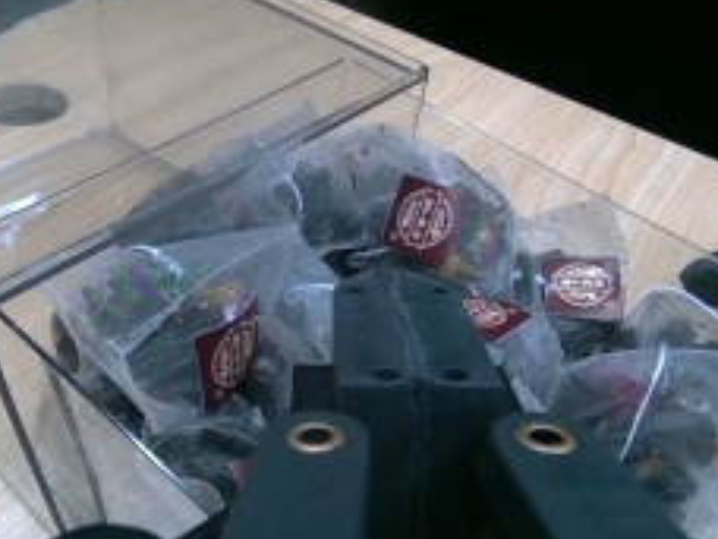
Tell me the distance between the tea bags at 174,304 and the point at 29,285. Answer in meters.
approx. 0.030m

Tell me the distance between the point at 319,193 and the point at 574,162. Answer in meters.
approx. 0.257m

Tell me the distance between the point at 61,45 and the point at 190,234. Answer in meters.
approx. 0.211m

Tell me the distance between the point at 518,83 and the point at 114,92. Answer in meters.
approx. 0.267m

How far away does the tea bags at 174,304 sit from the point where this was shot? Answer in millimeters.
approx. 136mm

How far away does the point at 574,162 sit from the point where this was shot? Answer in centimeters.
approx. 40.7cm

